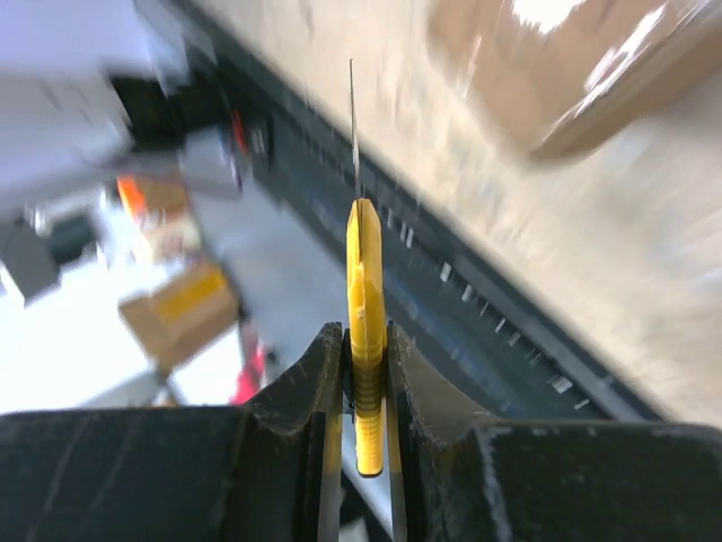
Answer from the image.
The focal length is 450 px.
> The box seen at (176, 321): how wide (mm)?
133
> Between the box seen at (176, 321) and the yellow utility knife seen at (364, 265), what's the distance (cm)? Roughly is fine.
79
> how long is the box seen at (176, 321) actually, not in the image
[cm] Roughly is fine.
20
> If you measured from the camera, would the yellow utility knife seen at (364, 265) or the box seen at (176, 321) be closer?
yellow utility knife
